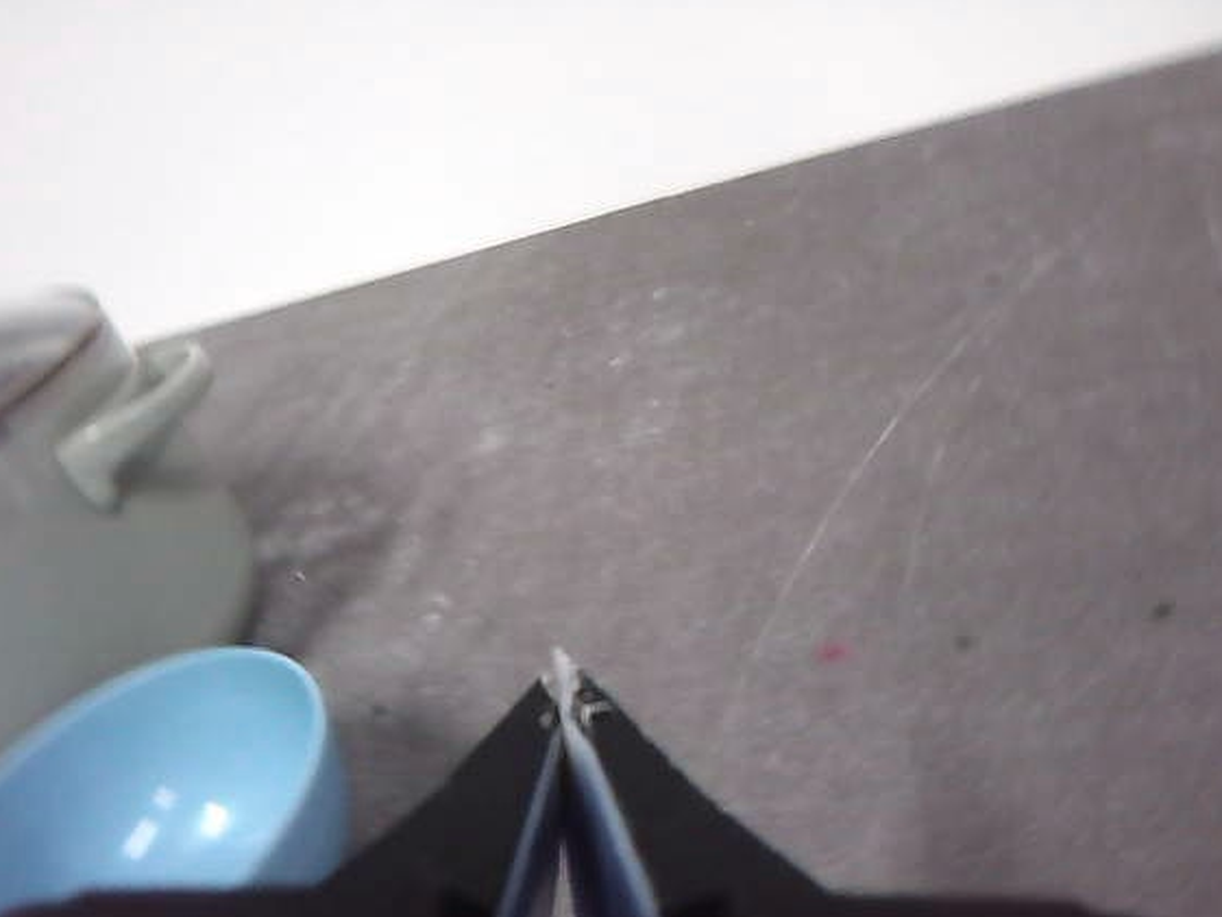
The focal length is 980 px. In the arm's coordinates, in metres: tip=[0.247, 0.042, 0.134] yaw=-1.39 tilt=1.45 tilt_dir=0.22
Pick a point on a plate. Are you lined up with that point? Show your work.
Plate: at (136, 811)
Spot straight below the gripper: below the image
Offset right in the image ≈ -0.172 m
Offset up in the image ≈ 0.121 m
Image right, in the arm's axes = (cos(yaw), sin(yaw)) = (cos(-1.39), sin(-1.39)) = (0.180, -0.984)
Image up, in the arm's axes = (-sin(yaw), cos(yaw)) = (0.984, 0.180)
Move = offset right * image right + offset up * image up = -0.172 * (0.180, -0.984) + 0.121 * (0.984, 0.180) = (0.088, 0.191) m
Goal = tip + move = (0.247, 0.042) + (0.088, 0.191) = (0.335, 0.233) m
Length of the move = sqrt(0.088^2 + 0.191^2) = 0.210 m
Lined up (within 0.02 m)? 0.210 >= 0.02, so no
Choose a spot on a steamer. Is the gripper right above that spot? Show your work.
Steamer: at (25, 536)
Spot straight below the gripper: below the image
Offset right in the image ≈ -0.179 m
Offset up in the image ≈ 0.157 m
Image right, in the arm's axes = (cos(yaw), sin(yaw)) = (cos(-1.39), sin(-1.39)) = (0.180, -0.984)
Image up, in the arm's axes = (-sin(yaw), cos(yaw)) = (0.984, 0.180)
Move = offset right * image right + offset up * image up = -0.179 * (0.180, -0.984) + 0.157 * (0.984, 0.180) = (0.122, 0.204) m
Goal = tip + move = (0.247, 0.042) + (0.122, 0.204) = (0.369, 0.246) m
Length of the move = sqrt(0.122^2 + 0.204^2) = 0.238 m
Lined up (within 0.02 m)? 0.238 >= 0.02, so no
